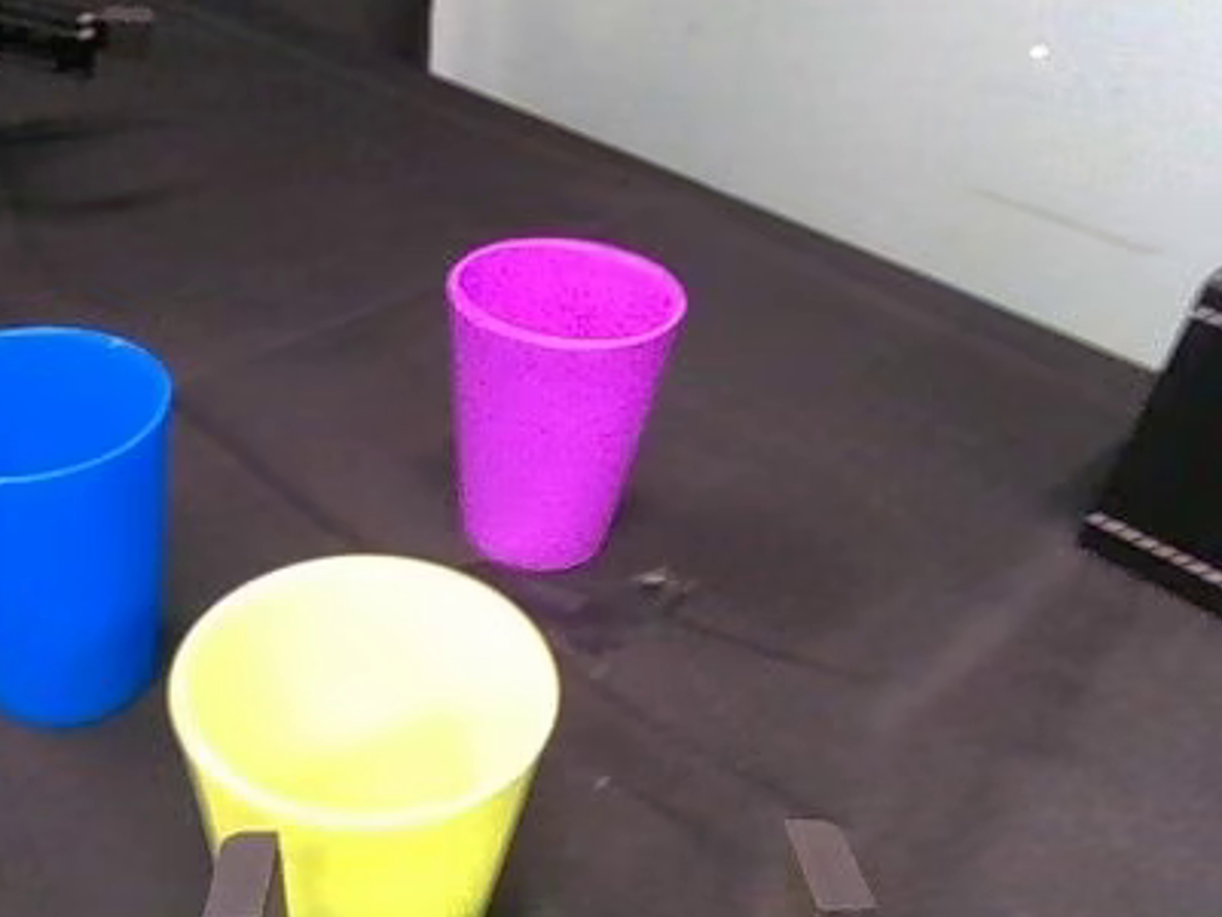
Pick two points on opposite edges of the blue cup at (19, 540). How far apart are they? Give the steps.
Physical size ≈ 9.4 cm
Edges: (19, 328), (19, 719)
Apparent size = 719 − 328 = 391 px
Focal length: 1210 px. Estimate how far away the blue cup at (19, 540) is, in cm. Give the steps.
Distance from the camera = focal length × physical size ÷ apparent size = 1210 × 9.4 ÷ 391 = 29.1 cm
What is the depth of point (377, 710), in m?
0.234
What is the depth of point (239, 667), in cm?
21.3
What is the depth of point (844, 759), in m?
0.308
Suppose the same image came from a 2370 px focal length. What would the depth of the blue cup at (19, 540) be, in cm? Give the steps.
Distance from the camera = focal length × physical size ÷ apparent size = 2370 × 9.4 ÷ 391 = 57.0 cm
